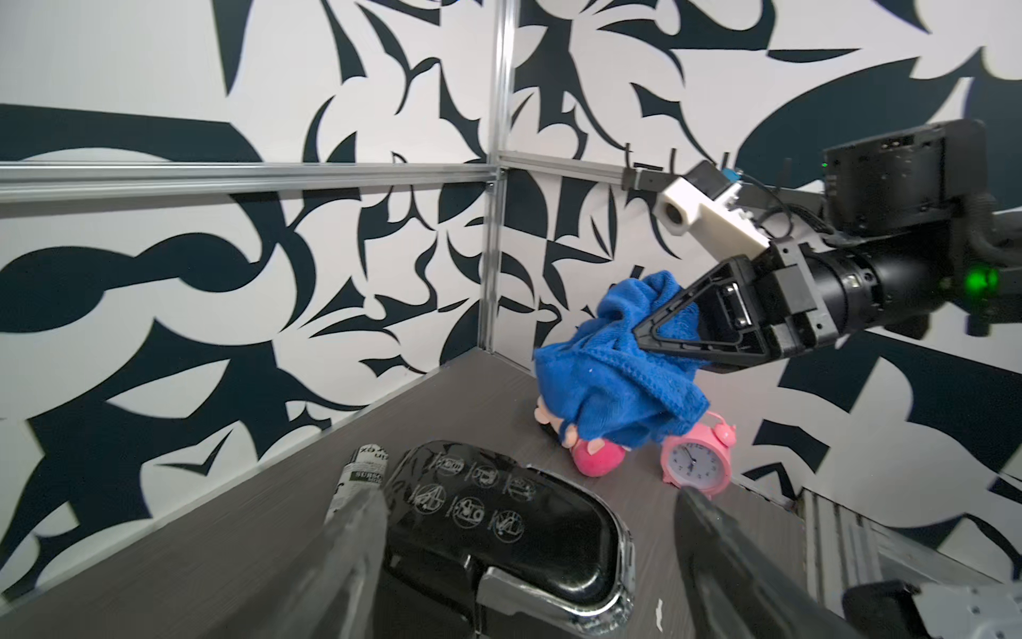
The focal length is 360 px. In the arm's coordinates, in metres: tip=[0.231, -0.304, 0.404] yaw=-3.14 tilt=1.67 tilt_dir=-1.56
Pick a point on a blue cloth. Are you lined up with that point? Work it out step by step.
Blue cloth: at (626, 393)
Where the gripper would land, going straight down: below the picture
Offset right in the picture ≈ 0.064 m
Offset up in the picture ≈ 0.108 m
Picture right, in the arm's axes = (cos(yaw), sin(yaw)) = (cos(-3.14), sin(-3.14)) = (-1.000, -0.002)
Picture up, in the arm's axes = (-sin(yaw), cos(yaw)) = (0.002, -1.000)
Move = offset right × picture right + offset up × picture up = 0.064 × (-1.000, -0.002) + 0.108 × (0.002, -1.000) = (-0.064, -0.108) m
New position = tip + move = (0.231, -0.304) + (-0.064, -0.108) = (0.167, -0.412) m
Distance to move = √((-0.064)² + (-0.108)²) = 0.126 m
Lined up (within 0.02 m)? 0.126 ≥ 0.02, so no
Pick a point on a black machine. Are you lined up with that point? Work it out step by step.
Black machine: at (917, 238)
Where the gripper would land, going straight down: below the picture
Offset right in the picture ≈ 0.251 m
Offset up in the picture ≈ 0.159 m
Picture right, in the arm's axes = (cos(yaw), sin(yaw)) = (cos(-3.14), sin(-3.14)) = (-1.000, -0.002)
Picture up, in the arm's axes = (-sin(yaw), cos(yaw)) = (0.002, -1.000)
Move = offset right × picture right + offset up × picture up = 0.251 × (-1.000, -0.002) + 0.159 × (0.002, -1.000) = (-0.251, -0.160) m
New position = tip + move = (0.231, -0.304) + (-0.251, -0.160) = (-0.020, -0.464) m
Distance to move = √((-0.251)² + (-0.160)²) = 0.298 m
Lined up (within 0.02 m)? 0.298 ≥ 0.02, so no
